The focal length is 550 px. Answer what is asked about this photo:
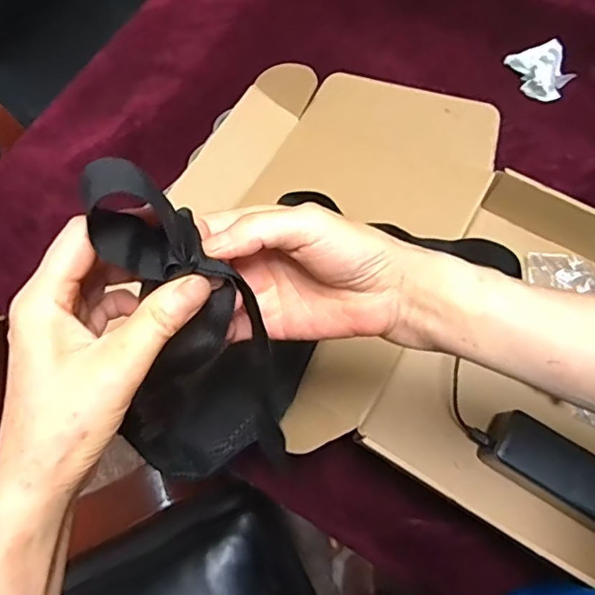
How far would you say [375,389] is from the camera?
550mm

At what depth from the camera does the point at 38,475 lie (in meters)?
0.24

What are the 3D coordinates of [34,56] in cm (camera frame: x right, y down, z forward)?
(-59.8, -54.9, 117.7)

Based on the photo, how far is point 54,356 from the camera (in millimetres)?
254

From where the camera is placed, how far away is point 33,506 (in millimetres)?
245

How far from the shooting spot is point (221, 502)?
90.3cm

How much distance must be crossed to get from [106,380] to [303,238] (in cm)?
11.6

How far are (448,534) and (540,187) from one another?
37.3cm

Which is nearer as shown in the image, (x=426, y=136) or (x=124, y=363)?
(x=124, y=363)

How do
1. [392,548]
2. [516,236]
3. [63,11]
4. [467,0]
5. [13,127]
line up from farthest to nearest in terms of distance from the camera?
1. [63,11]
2. [13,127]
3. [467,0]
4. [516,236]
5. [392,548]

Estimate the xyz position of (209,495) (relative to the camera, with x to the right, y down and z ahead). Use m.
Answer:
(-0.141, 0.303, 0.900)

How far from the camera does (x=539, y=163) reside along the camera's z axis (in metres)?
0.75

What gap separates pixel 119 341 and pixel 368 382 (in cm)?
33.2

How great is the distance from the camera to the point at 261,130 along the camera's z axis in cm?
70.1

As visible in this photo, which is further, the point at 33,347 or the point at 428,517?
the point at 428,517

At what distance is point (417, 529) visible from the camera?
23.64 inches

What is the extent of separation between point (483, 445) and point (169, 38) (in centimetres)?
68.2

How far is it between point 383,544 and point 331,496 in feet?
0.23

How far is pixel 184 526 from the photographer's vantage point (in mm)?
888

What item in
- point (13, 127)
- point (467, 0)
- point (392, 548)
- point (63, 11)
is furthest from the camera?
point (63, 11)

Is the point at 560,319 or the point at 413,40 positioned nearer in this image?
the point at 560,319

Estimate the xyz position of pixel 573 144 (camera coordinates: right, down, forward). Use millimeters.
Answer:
(374, -212, 750)

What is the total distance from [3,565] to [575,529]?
20.30 inches
